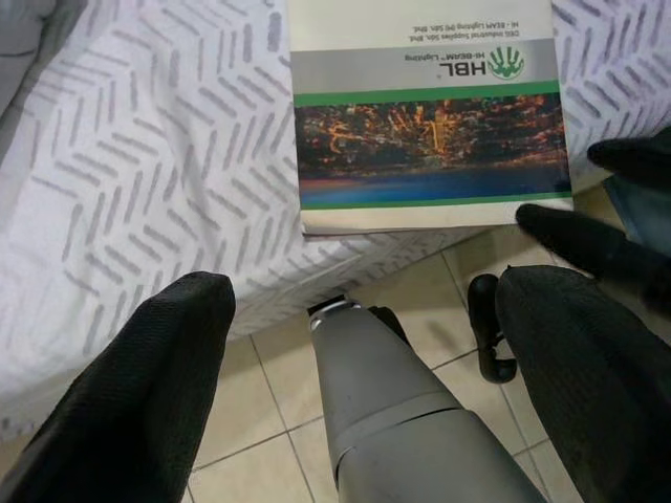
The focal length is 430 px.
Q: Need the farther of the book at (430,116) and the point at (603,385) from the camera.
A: The book at (430,116).
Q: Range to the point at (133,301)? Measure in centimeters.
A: 29.4 centimeters.
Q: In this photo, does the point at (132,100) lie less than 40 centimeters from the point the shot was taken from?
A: Yes.
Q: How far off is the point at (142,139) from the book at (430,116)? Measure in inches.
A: 8.0 inches.
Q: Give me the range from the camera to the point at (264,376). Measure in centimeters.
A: 74.4 centimeters.
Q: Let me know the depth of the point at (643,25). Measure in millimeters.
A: 312 millimeters.
